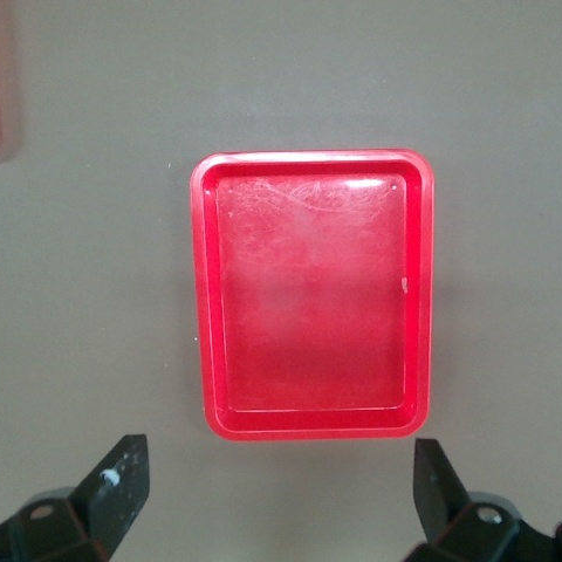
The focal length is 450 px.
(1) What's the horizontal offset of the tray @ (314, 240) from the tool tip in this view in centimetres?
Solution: right by 1.3
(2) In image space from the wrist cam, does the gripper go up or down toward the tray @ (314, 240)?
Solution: up
